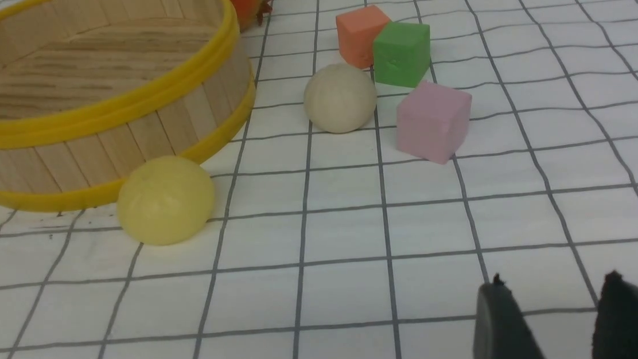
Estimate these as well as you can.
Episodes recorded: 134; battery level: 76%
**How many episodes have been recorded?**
134 episodes

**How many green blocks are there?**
There is one green block.

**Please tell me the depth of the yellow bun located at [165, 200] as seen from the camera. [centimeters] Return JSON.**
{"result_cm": 29.4}

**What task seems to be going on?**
Picking up or sorting small objects

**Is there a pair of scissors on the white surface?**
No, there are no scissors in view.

